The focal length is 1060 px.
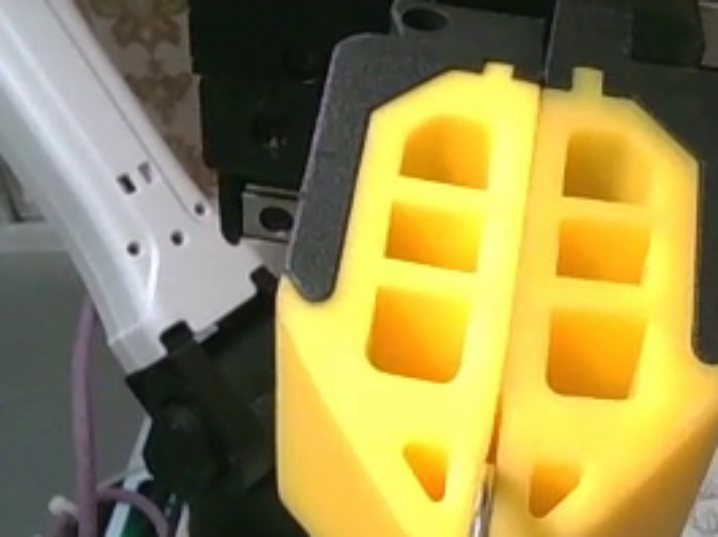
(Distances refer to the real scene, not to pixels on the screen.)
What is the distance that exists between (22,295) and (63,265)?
3.6 cm

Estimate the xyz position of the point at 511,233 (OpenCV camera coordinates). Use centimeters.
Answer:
(1.7, -0.4, 11.6)

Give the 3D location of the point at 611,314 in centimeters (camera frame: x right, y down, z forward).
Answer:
(2.7, 0.5, 11.1)

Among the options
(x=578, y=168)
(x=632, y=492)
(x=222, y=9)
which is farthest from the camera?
(x=222, y=9)

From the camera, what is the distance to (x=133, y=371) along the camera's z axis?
0.443 metres

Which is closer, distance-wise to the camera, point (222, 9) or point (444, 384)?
point (444, 384)

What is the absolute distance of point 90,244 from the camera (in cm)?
43.5

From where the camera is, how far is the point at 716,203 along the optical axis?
0.118 meters

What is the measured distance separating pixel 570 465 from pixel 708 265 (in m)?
0.028

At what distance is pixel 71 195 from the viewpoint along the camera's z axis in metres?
0.431

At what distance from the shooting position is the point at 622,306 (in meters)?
0.112

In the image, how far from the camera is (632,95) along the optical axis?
0.416 ft

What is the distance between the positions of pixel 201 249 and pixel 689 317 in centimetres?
35.0

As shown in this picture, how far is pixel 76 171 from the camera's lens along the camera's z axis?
0.429 m

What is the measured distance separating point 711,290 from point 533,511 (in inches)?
1.22

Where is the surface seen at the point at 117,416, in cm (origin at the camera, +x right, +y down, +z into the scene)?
(-14.0, 8.7, 63.1)

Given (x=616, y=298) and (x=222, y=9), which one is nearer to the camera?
(x=616, y=298)

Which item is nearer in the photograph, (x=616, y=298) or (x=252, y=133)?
(x=616, y=298)

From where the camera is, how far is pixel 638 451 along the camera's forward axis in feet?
0.341

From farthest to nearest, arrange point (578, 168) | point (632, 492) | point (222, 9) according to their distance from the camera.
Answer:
point (222, 9) > point (578, 168) > point (632, 492)

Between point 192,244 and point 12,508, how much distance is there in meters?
0.226

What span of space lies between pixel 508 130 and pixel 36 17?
353 millimetres

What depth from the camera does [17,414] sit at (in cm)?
63.9
